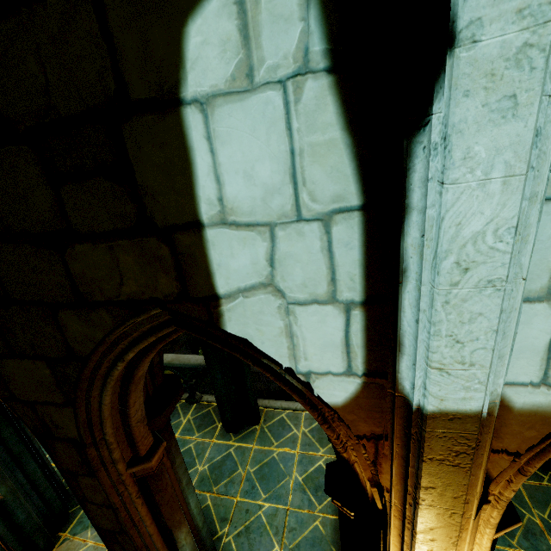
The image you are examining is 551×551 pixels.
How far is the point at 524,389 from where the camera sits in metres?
1.30

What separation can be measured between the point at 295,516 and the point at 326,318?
502 cm

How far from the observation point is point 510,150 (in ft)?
2.81

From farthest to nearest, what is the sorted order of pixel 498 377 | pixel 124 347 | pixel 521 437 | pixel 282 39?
pixel 124 347 > pixel 521 437 > pixel 498 377 > pixel 282 39

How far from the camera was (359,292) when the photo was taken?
1.30 metres

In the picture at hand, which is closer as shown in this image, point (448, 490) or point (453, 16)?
point (453, 16)

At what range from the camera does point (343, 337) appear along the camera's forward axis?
1417 millimetres

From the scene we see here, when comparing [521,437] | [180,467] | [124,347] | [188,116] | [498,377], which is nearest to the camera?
[188,116]

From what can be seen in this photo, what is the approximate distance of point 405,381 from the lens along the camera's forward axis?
1.39m

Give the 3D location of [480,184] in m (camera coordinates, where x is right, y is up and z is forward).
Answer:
(0.68, 0.30, 0.91)

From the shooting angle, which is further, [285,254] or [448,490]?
[448,490]

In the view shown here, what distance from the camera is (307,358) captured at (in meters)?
1.52

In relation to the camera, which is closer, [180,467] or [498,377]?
[498,377]

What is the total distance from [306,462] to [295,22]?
6.44m

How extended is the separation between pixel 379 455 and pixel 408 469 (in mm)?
172

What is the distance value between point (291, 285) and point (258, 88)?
845mm

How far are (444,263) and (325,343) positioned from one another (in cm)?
69

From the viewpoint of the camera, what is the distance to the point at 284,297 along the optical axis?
141cm

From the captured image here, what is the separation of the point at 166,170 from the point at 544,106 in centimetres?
140

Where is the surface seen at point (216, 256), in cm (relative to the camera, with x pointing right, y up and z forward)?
(-30, 9, 140)

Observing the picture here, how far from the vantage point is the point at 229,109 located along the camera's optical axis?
1.12 m

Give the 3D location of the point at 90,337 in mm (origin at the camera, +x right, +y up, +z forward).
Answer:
(-1238, -413, 1847)

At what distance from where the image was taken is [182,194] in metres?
1.31
